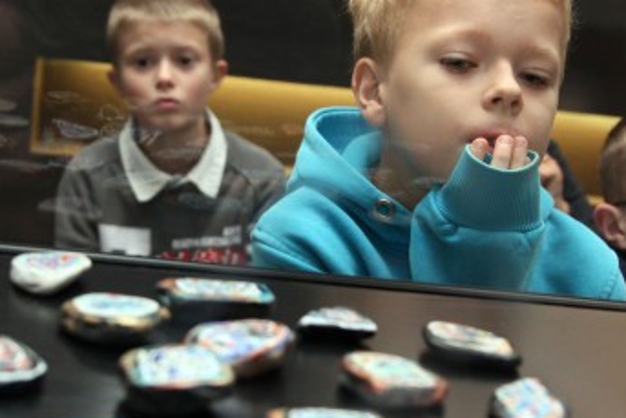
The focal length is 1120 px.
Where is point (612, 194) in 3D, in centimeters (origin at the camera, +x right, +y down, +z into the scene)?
(33, -2, 124)

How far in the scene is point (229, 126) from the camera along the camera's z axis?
129 cm

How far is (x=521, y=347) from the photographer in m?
0.90

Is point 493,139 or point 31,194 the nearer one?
point 493,139

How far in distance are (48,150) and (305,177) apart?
0.33 m

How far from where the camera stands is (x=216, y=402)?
72 cm

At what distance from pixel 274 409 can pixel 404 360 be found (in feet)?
0.40

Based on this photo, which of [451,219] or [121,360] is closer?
[121,360]

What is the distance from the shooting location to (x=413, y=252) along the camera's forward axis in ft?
3.76

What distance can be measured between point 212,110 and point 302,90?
108 millimetres

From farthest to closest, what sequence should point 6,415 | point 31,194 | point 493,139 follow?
point 31,194, point 493,139, point 6,415

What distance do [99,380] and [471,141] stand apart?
1.67 ft

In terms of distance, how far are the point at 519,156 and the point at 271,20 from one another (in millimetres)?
320

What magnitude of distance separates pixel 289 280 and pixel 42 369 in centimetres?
34

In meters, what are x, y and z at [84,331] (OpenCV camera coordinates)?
(-0.17, 0.09, 0.82)

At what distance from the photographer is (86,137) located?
131cm

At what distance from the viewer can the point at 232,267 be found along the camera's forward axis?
1.04 m

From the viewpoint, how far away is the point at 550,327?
96cm

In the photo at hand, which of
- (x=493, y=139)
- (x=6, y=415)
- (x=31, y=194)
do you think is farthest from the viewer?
(x=31, y=194)

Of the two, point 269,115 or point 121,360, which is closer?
point 121,360

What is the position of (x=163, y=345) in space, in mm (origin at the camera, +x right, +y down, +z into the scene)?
(-105, 96, 783)

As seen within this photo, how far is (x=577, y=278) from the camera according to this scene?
1193 mm

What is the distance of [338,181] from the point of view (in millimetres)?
1187
